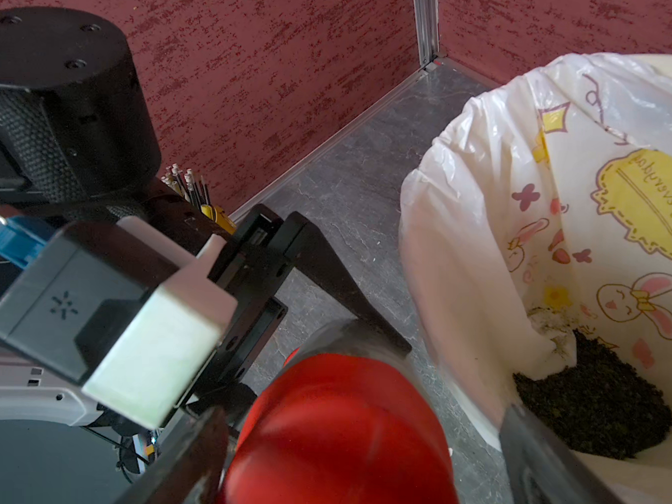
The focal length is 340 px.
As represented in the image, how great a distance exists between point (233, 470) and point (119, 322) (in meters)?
0.046

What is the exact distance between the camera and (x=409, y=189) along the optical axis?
22.0 cm

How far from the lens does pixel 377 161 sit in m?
0.640

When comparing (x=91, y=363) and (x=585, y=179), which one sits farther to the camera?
(x=585, y=179)

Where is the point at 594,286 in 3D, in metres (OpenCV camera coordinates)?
(0.245, 0.030, 0.302)

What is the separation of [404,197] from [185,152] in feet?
1.722

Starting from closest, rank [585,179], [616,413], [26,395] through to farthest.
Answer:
[585,179] < [616,413] < [26,395]

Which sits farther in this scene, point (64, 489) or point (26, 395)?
point (64, 489)

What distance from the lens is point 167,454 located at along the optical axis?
0.262 ft

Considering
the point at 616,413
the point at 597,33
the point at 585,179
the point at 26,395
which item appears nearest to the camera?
the point at 585,179

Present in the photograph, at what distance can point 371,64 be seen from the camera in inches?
28.02

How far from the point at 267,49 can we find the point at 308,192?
24.1 centimetres

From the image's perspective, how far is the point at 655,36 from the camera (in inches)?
15.14

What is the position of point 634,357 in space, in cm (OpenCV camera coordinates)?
(30.5, 10.0, 32.5)

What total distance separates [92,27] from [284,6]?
1.679 feet

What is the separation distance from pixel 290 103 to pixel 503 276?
562mm

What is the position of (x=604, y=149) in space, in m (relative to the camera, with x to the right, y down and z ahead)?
(0.192, -0.068, 0.224)

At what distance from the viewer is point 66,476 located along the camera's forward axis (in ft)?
1.785

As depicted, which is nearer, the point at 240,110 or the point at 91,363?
the point at 91,363

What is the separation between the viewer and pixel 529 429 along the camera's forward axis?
0.082 metres

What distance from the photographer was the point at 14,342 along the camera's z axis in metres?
0.091

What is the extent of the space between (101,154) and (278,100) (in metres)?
0.566

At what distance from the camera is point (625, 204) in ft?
0.807
